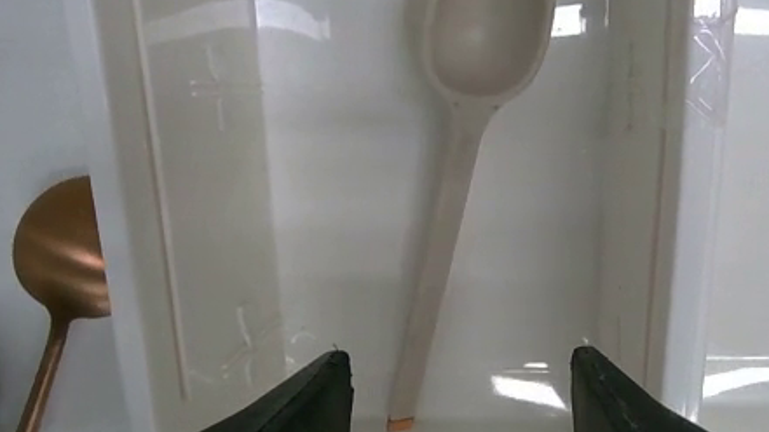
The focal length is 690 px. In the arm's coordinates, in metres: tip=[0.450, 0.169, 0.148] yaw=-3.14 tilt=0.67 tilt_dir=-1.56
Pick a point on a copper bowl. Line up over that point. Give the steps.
Copper bowl: at (63, 262)
Going straight down, the gripper lands at: (473, 268)
Offset right in the image ≈ -0.142 m
Offset up in the image ≈ 0.006 m
Image right, in the arm's axes = (cos(yaw), sin(yaw)) = (cos(-3.14), sin(-3.14)) = (-1.000, -0.002)
Image up, in the arm's axes = (-sin(yaw), cos(yaw)) = (0.002, -1.000)
Move = offset right · image right + offset up · image up = -0.142 · (-1.000, -0.002) + 0.006 · (0.002, -1.000) = (0.142, -0.006) m
Target = tip + move = (0.450, 0.169) + (0.142, -0.006) = (0.592, 0.163) m
Length of the move = √(0.142² + (-0.006)²) = 0.142 m
Lined up before moving (within 0.02 m)? 0.142 ≥ 0.02, so no
